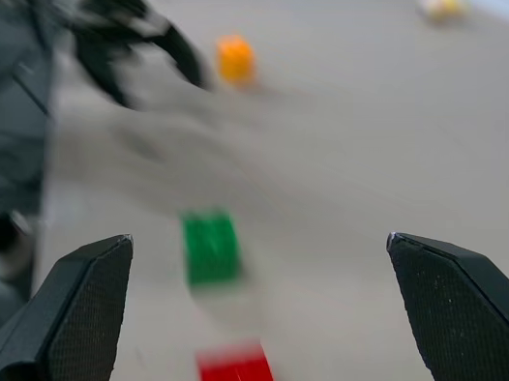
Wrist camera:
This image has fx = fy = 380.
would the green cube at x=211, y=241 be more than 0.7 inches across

yes

